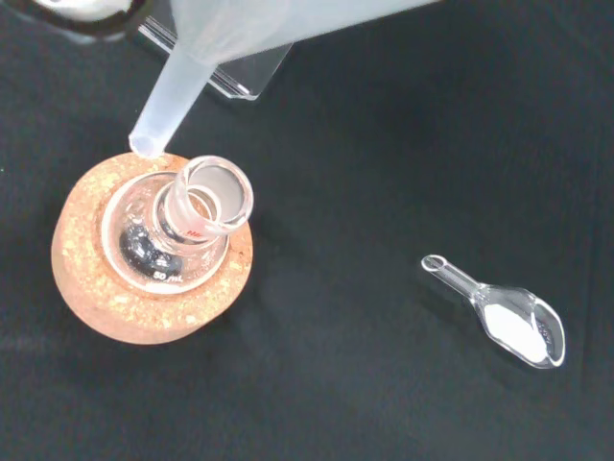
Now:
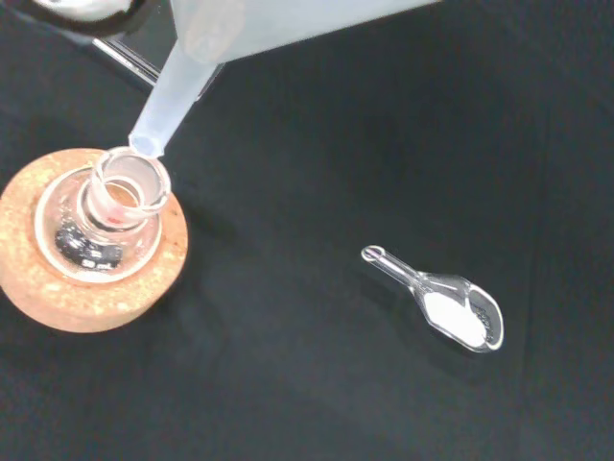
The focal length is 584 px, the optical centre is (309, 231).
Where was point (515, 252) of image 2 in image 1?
[572, 261]
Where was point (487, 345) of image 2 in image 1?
[550, 361]
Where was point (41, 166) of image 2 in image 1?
[106, 170]
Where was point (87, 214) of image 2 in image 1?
[162, 224]
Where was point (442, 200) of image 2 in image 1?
[499, 206]
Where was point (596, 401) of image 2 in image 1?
out of view
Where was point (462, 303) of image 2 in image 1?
[527, 318]
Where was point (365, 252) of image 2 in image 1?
[425, 261]
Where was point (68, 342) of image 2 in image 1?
[130, 354]
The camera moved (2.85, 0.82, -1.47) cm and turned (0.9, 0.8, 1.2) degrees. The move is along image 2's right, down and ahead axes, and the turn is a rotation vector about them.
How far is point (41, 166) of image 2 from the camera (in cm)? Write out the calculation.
Same point in image 1: (106, 170)
Lens distortion: small
Without the rotation = (106, 170) rotated by (-0.9, -0.8, -1.2) degrees = (96, 183)
Shift in x = 96 − 41 = 55 px
Pixels from centre = 96 − 309 = -213 px
Depth = (focal length × move right − pixels from centre × move ahead) / shift = (584 × 2.85 − (-213) × (-1.47)) / 55 = (1664.4 − 313.11) / 55 = 1351.29 / 55 = 24.6 cm
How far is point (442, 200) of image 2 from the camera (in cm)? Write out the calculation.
Same point in image 1: (499, 206)
Lens distortion: small
Without the rotation = (499, 206) rotated by (-0.9, -0.8, -1.2) degrees = (489, 211)
Shift in x = 489 − 442 = 47 px
Pixels from centre = 489 − 309 = 180 px
Depth = (focal length × move right − pixels from centre × move ahead) / shift = (584 × 2.85 − 180 × (-1.47)) / 47 = (1664.4 − (-264.6)) / 47 = 1929 / 47 = 41.0 cm
